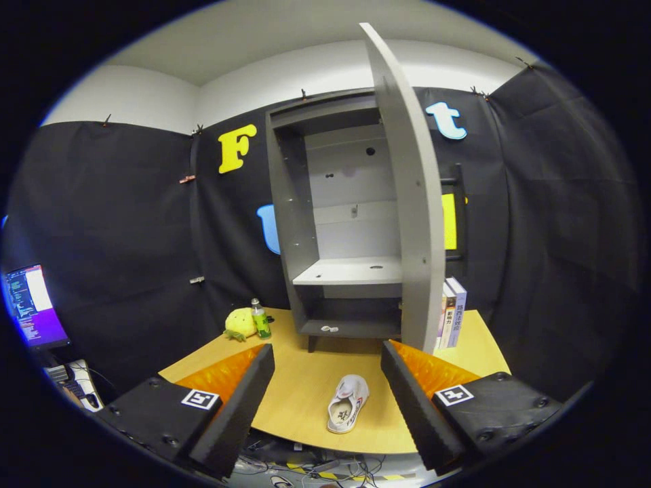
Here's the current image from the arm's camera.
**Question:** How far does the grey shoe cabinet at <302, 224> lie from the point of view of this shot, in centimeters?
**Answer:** 74.5 centimeters or so.

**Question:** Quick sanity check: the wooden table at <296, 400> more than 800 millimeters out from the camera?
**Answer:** no

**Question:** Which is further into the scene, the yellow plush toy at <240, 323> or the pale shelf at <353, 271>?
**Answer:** It would be the yellow plush toy.

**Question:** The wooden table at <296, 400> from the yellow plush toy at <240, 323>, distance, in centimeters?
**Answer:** It comes to 44.7 centimeters.

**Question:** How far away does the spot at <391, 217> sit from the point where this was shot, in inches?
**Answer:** Looks like 30.8 inches.

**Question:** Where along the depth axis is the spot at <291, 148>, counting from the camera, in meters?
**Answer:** Depth: 0.696 meters.

